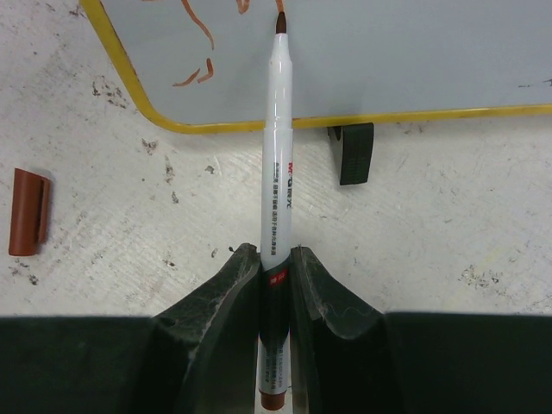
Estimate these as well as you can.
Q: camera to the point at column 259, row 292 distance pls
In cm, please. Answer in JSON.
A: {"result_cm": 12.6}
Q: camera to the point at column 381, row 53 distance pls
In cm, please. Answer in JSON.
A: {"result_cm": 13.7}
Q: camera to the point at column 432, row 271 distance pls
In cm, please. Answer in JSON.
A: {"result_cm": 18.2}
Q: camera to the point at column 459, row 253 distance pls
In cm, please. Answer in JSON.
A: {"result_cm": 18.2}
